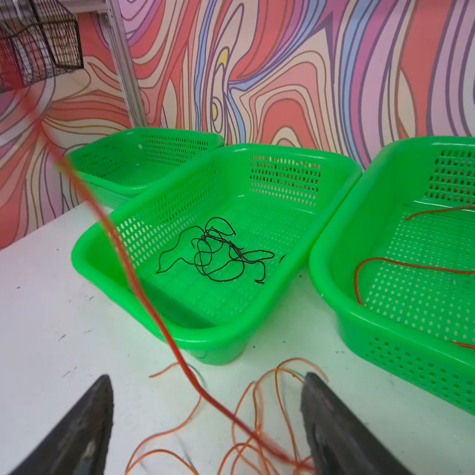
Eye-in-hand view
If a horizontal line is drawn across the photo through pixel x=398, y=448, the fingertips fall above it.
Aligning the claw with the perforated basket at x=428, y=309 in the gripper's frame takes 253 millimetres right and 113 millimetres down.
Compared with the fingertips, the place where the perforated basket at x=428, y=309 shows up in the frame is higher.
